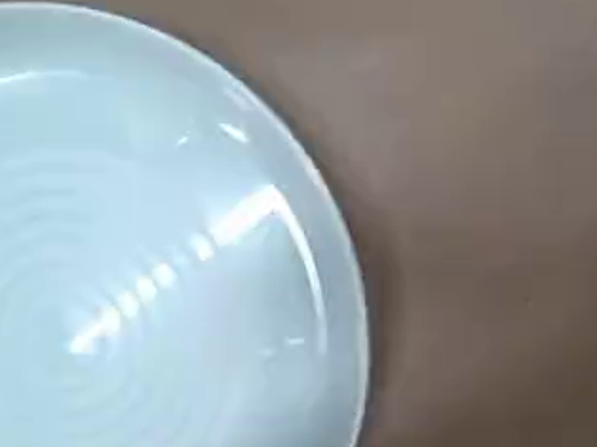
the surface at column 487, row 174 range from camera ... 0.208 metres.
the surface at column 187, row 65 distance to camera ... 0.216 metres.
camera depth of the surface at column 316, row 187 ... 0.208 metres.
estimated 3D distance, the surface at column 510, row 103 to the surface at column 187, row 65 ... 0.091 metres.
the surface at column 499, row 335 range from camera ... 0.207 metres.
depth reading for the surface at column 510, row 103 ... 0.207 metres.
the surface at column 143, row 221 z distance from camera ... 0.223 metres.
